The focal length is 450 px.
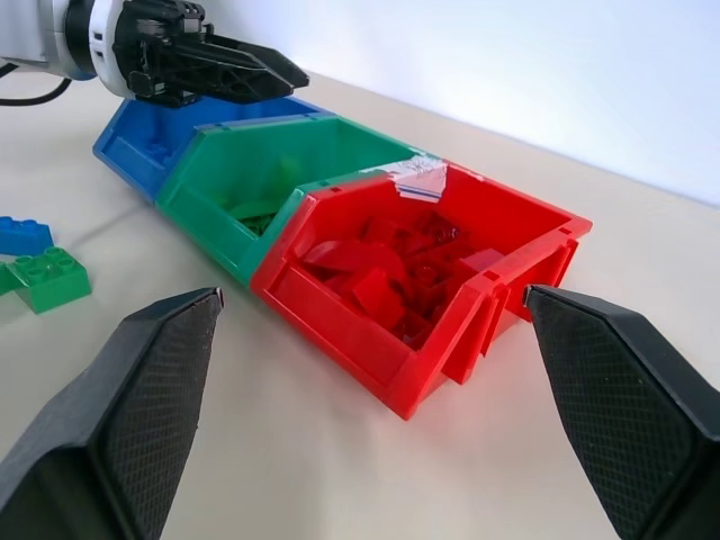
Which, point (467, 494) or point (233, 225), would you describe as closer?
point (467, 494)

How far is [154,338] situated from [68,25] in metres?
0.278

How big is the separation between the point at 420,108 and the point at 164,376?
2.621 ft

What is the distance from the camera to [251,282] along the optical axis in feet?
0.843

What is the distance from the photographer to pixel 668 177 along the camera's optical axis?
586mm

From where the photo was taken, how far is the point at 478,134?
69.7 cm

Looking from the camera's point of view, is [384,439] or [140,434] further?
[384,439]

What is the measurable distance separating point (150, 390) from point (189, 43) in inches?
9.74

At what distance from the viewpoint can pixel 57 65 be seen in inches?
10.63

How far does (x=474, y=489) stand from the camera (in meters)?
0.193

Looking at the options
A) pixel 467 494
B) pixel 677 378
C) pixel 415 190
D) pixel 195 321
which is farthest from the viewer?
pixel 415 190

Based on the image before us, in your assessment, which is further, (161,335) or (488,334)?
(488,334)

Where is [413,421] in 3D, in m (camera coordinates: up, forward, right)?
(-0.077, 0.222, 0.030)

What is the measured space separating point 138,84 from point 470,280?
8.87 inches

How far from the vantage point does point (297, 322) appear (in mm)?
238

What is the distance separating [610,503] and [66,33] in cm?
33.4

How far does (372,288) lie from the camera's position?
22.9 cm

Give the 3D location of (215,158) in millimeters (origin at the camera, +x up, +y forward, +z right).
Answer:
(79, 322, -100)

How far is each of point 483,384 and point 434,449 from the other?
0.189ft

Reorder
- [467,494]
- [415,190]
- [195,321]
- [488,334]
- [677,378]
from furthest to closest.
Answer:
[415,190] → [488,334] → [467,494] → [195,321] → [677,378]

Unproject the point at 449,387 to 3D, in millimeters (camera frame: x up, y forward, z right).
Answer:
(-66, 245, 53)

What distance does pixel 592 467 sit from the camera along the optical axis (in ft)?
0.250

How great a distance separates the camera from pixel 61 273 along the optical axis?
0.858 ft
